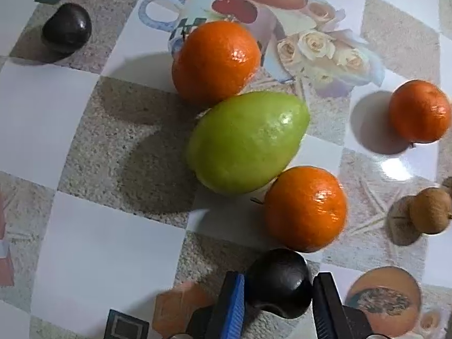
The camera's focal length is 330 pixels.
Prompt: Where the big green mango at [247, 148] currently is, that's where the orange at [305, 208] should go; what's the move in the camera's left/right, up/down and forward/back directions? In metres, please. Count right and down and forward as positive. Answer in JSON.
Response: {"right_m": -0.022, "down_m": -0.022, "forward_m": -0.006}

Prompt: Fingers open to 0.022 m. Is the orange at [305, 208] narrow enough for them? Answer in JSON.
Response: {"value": false}

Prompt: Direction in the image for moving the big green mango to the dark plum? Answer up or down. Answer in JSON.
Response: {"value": "down"}

